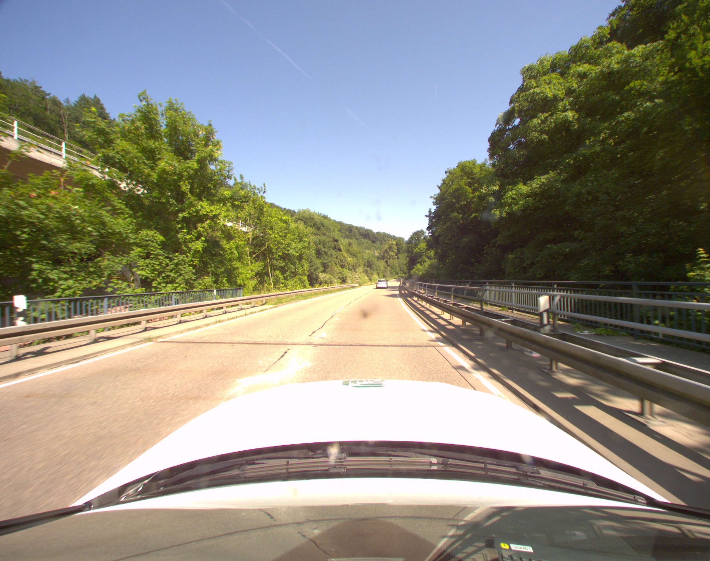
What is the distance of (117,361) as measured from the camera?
4.93 metres

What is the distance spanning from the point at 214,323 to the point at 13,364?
479 cm

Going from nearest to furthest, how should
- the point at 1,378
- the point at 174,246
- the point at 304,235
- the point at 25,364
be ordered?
the point at 1,378
the point at 25,364
the point at 174,246
the point at 304,235

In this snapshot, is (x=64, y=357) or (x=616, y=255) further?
(x=616, y=255)

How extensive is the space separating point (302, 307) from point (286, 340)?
7855mm

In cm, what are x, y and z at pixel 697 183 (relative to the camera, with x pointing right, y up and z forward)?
(1089, 305, 858)

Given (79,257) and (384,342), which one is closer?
(384,342)

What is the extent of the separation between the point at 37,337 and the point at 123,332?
2419 mm

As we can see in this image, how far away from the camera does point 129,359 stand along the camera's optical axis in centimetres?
512

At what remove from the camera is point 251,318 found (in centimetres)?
1048

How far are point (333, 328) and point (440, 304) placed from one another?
161 inches

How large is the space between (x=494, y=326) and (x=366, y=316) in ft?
20.1

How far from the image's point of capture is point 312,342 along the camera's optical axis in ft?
21.3

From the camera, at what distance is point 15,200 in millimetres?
6848

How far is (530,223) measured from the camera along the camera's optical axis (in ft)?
64.0

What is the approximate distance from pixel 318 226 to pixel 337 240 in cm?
574

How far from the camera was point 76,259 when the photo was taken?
9601 mm

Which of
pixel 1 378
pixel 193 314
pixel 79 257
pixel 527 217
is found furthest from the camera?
pixel 527 217

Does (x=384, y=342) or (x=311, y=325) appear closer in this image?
(x=384, y=342)

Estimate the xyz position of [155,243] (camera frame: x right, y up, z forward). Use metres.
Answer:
(-7.98, 1.36, 10.38)

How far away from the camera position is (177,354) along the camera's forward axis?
5513 mm

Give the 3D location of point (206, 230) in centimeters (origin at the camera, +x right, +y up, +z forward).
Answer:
(-720, 225, 1247)

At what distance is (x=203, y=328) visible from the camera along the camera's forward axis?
27.4 feet
